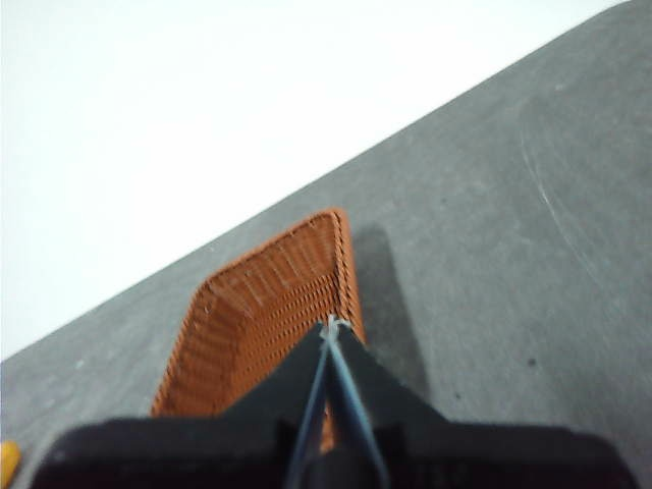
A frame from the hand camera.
the point at x=73, y=312 camera range	85.7 centimetres
the point at x=185, y=401 camera range	37.0 centimetres
the point at x=612, y=236 camera range	34.2 centimetres
the point at x=525, y=134 camera range	52.1 centimetres
the point at x=538, y=195 camera range	42.6 centimetres
the point at x=444, y=76 camera range	70.1 centimetres
